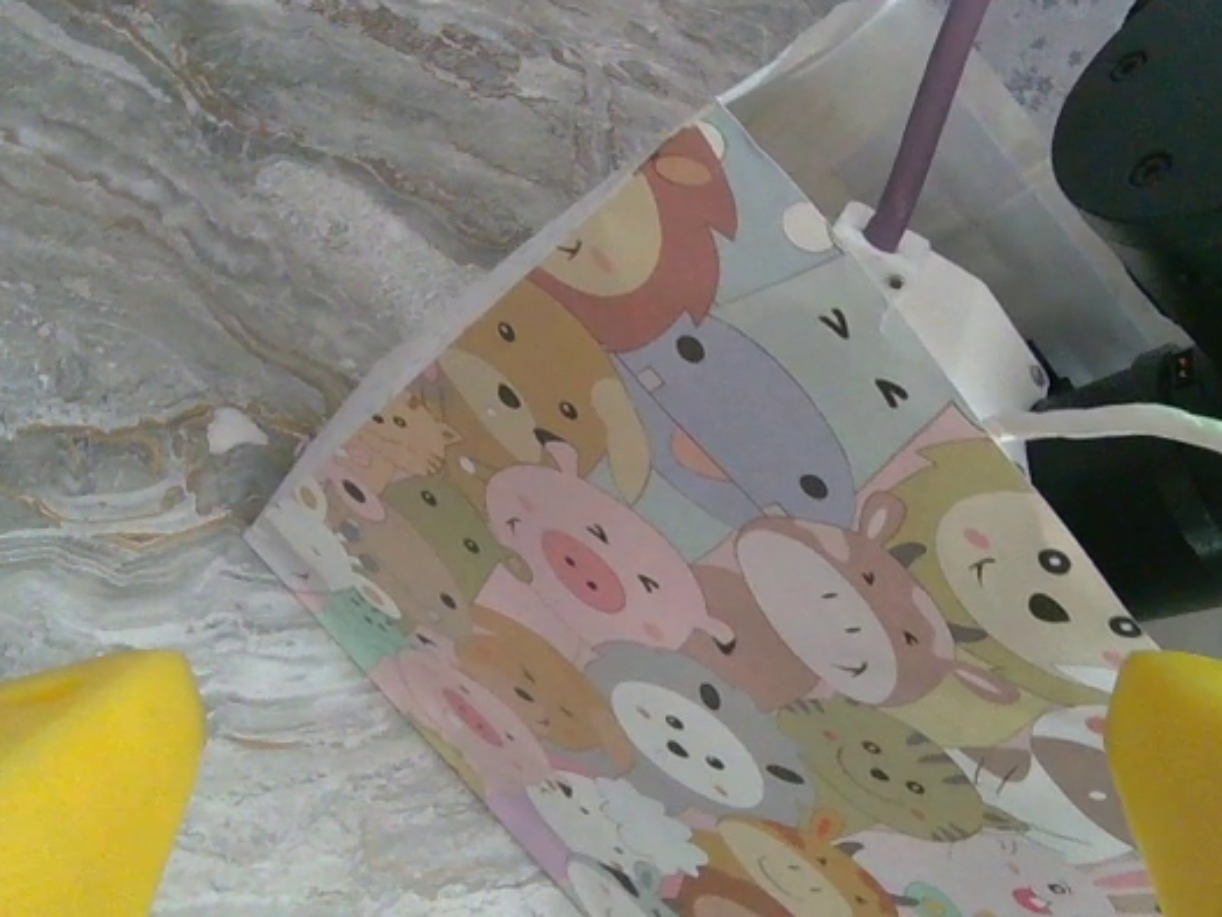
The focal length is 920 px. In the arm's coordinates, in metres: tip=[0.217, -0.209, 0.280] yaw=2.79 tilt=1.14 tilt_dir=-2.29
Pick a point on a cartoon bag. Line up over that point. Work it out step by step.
Cartoon bag: pixel (671, 538)
Spot straight below the gripper: (121, 851)
Gap right in the image ≈ 0.063 m
Gap up in the image ≈ 0.056 m
Image right, in the arm's axes = (cos(yaw), sin(yaw)) = (cos(2.79), sin(2.79)) = (-0.939, 0.344)
Image up, in the arm's axes = (-sin(yaw), cos(yaw)) = (-0.344, -0.939)
Move = gap right × image right + gap up × image up = 0.063 × (-0.939, 0.344) + 0.056 × (-0.344, -0.939) = (-0.078, -0.031) m
Target = tip + move = (0.217, -0.209) + (-0.078, -0.031) = (0.139, -0.240) m
Length of the move = √((-0.078)² + (-0.031)²) = 0.084 m
Lined up before the move (within 0.02 m)? 0.084 ≥ 0.02, so no
